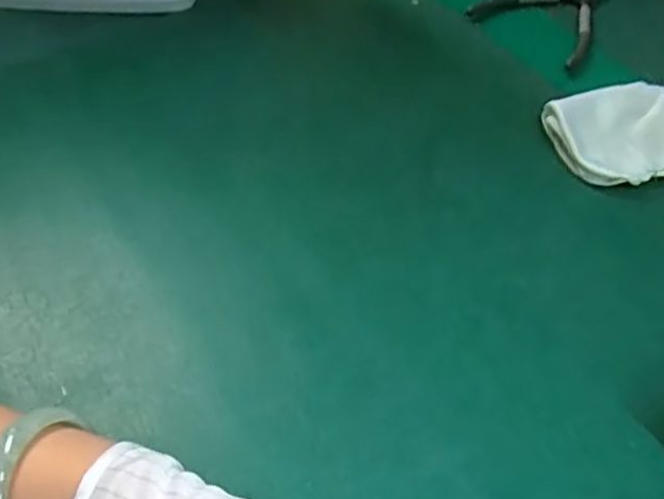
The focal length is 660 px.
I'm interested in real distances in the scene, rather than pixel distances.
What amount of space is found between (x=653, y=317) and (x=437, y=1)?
0.353 m

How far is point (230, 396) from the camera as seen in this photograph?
1.192 ft

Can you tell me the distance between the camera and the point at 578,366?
0.391 m

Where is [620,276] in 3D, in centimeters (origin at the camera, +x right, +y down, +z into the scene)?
(18.5, 1.8, 42.8)

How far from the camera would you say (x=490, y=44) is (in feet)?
1.896

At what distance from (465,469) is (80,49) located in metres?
0.416

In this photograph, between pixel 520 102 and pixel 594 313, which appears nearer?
pixel 594 313

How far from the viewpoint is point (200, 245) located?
42.6cm

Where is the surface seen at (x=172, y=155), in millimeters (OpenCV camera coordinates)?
(-114, -66, 465)

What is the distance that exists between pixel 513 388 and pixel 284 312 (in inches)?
5.62

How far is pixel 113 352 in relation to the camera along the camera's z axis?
0.366 meters

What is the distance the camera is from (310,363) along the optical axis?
38.2 cm

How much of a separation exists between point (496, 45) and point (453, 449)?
14.53 inches

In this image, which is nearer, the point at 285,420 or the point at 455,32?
the point at 285,420

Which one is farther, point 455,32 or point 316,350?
point 455,32

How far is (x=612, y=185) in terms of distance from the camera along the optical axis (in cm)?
48.1

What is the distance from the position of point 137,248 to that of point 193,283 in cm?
4.7

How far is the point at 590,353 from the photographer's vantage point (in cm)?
39.6

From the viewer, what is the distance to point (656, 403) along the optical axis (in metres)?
0.379

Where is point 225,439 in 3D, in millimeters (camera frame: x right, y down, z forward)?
(-58, 102, 347)

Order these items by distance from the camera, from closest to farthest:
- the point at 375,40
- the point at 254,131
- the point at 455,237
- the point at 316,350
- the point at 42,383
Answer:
the point at 42,383, the point at 316,350, the point at 455,237, the point at 254,131, the point at 375,40

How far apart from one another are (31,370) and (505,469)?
26.3 cm

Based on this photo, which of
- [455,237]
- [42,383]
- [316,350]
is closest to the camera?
[42,383]
